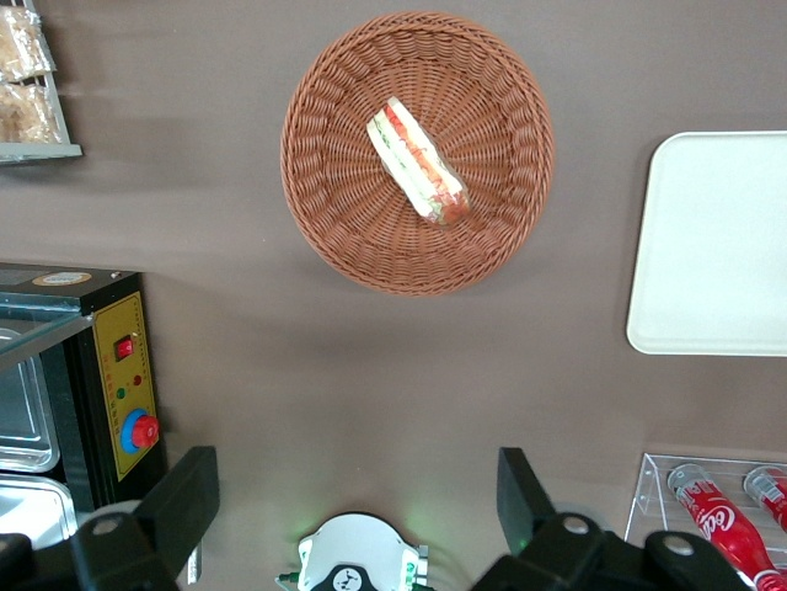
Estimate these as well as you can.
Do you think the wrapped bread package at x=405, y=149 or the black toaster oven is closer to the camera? the wrapped bread package
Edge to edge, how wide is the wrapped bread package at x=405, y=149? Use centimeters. Close to 5.0 centimeters.
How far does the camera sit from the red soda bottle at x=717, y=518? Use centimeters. Approximately 56.4 centimeters.
